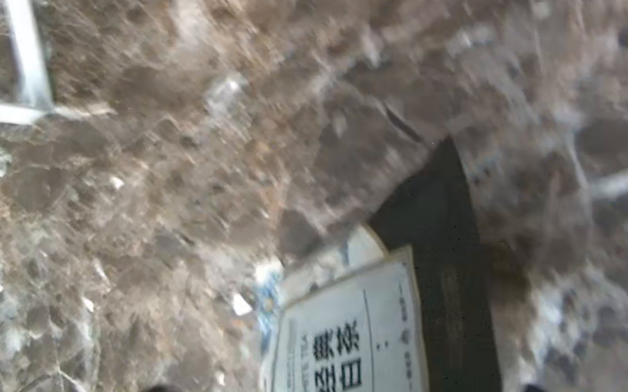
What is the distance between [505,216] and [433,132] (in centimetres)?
3.1

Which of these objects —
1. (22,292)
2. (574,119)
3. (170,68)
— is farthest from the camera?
(22,292)

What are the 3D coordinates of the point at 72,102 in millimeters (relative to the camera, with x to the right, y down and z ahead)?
(-100, -37, 218)

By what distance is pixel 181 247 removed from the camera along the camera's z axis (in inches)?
7.72

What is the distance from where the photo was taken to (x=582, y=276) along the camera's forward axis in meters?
0.142

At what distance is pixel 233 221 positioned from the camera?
7.38 inches

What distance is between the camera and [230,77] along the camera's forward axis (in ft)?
0.614

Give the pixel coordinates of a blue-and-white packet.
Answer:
[346, 345]

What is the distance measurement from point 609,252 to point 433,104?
0.200 ft

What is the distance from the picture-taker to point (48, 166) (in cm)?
22.3

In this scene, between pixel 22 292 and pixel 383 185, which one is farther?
pixel 22 292

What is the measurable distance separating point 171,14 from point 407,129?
0.339 feet

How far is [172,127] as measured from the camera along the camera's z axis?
0.648ft

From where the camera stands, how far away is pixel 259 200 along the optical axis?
183 millimetres

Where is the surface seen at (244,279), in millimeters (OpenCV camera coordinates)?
(-23, 25, 186)

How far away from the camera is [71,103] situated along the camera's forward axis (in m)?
0.218

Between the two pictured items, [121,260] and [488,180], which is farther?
[121,260]

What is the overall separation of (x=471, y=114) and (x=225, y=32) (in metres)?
0.094
